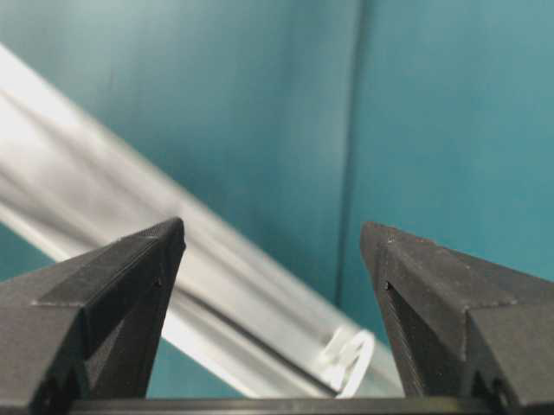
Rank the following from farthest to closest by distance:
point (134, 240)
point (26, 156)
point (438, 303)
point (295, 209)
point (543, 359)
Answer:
point (295, 209) → point (26, 156) → point (134, 240) → point (438, 303) → point (543, 359)

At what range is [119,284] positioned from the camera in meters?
0.099

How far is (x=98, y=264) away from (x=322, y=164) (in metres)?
0.235

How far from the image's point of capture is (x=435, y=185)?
34.1cm

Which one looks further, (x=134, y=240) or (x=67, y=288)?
(x=134, y=240)

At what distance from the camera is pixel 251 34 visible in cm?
32.7

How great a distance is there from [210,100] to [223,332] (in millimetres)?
130

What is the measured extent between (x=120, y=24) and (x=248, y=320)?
0.178 metres

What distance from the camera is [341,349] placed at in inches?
11.42

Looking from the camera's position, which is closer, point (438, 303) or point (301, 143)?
point (438, 303)

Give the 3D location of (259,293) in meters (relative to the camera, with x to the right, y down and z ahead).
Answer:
(-0.007, 0.040, 0.289)

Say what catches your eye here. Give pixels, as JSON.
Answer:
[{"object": "ring", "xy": [351, 358]}]

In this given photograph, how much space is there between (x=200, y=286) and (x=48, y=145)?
102 mm

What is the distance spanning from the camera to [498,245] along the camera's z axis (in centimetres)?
34.4

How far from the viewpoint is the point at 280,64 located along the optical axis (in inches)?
12.95

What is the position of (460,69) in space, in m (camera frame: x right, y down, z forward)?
(0.117, -0.091, 0.350)

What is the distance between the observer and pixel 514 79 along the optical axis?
35.6 centimetres

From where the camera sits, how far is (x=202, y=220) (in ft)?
0.935
